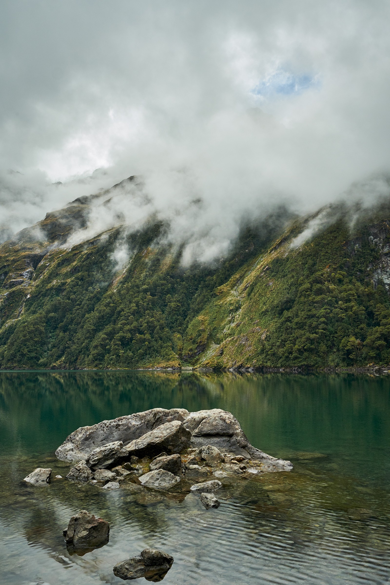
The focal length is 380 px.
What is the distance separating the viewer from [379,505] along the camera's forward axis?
902 inches

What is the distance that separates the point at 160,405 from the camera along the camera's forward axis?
72938 millimetres

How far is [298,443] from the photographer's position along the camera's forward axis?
43.3 m

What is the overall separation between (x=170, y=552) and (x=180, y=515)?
5.05 metres

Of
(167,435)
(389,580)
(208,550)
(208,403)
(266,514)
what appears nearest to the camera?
(389,580)

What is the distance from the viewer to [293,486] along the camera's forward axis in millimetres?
27469

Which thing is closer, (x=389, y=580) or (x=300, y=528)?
(x=389, y=580)

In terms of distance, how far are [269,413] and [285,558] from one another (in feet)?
162

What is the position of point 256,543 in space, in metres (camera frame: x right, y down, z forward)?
(2.94, 11.99, 18.06)

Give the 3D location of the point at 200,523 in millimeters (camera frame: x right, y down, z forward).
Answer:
(292, 12836, 21016)

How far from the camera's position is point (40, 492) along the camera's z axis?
27.6 metres

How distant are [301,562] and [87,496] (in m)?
16.5

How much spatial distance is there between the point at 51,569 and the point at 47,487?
1413cm

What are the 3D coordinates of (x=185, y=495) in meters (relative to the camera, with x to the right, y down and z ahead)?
(-0.66, 14.25, 26.50)

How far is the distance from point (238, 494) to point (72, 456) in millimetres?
20380

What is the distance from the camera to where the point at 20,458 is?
127ft

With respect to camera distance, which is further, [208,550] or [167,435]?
[167,435]

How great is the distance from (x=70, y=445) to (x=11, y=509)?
17.2 meters

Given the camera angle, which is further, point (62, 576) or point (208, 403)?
point (208, 403)

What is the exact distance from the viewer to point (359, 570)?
50.1 feet

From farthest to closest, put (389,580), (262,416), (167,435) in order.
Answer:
(262,416), (167,435), (389,580)

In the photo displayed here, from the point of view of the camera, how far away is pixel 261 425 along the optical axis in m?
53.6

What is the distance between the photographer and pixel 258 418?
192ft
